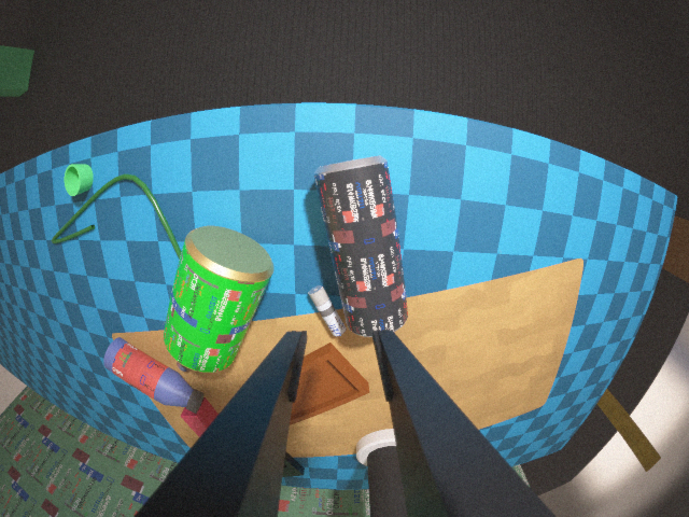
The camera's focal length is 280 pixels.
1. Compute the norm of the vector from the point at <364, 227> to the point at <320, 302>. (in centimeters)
about 9.2 cm
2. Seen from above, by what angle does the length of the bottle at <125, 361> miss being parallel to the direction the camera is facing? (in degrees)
about 63°
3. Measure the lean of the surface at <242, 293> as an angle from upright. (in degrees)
about 47°
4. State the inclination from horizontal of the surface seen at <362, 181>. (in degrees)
about 12°
